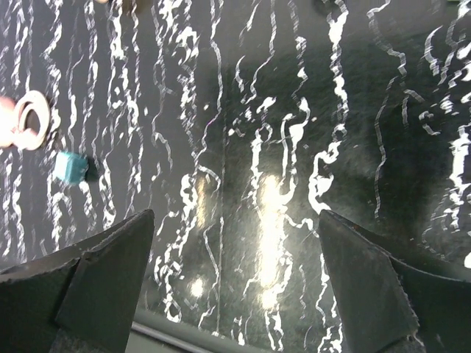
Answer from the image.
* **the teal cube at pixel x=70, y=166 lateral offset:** Left by 0.26 m
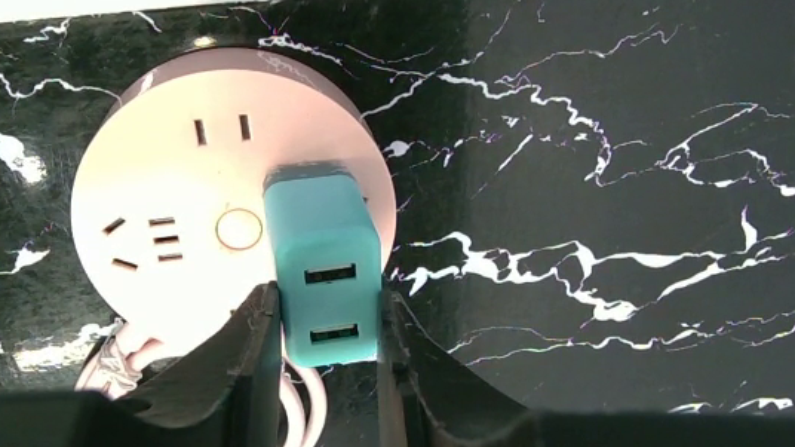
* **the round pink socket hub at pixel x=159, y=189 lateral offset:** Left by 0.05 m
